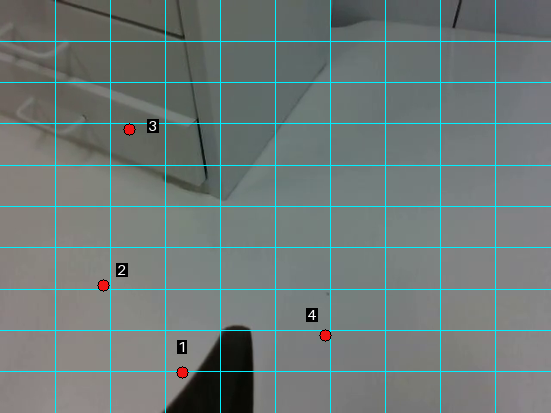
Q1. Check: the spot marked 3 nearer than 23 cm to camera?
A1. no

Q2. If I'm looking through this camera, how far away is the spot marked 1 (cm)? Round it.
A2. 39 cm

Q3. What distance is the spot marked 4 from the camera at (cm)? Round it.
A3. 41 cm

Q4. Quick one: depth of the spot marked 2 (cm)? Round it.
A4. 44 cm

